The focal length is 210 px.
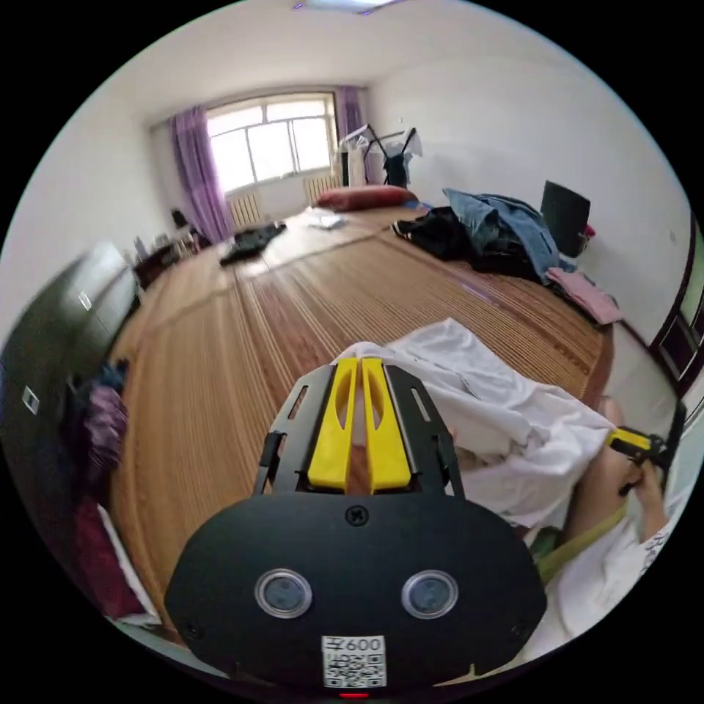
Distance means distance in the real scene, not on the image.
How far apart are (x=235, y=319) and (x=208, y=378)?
0.267 metres

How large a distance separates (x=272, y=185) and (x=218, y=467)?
485.4 centimetres

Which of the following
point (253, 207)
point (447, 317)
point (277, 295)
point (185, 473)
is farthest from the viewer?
point (253, 207)

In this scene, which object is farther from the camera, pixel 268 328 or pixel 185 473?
pixel 268 328

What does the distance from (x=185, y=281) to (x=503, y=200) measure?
194.0cm

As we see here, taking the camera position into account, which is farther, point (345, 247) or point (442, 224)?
point (345, 247)

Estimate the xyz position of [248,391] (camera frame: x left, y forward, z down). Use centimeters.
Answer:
(28.5, 50.4, 8.5)

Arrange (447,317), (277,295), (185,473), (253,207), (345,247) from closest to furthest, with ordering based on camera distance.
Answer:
(185,473) → (447,317) → (277,295) → (345,247) → (253,207)

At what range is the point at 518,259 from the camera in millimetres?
712

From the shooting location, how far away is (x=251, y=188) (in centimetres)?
298.3

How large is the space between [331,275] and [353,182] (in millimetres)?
3483

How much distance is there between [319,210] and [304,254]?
89.8 centimetres

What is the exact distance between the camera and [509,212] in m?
0.691

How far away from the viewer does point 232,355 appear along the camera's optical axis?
0.589 meters

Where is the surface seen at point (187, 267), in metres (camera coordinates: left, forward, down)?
(1.373, 1.262, -0.745)

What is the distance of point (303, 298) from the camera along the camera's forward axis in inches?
28.78

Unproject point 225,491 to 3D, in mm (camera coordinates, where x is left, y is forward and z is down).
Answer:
(286, 345, 290)

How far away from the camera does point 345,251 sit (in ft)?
3.124

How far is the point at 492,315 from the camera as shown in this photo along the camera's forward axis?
23.45 inches

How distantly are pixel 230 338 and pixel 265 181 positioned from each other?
4.432 meters

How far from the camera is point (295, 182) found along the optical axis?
328.6 cm

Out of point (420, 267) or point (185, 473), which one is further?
point (420, 267)

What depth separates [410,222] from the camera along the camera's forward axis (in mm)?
922
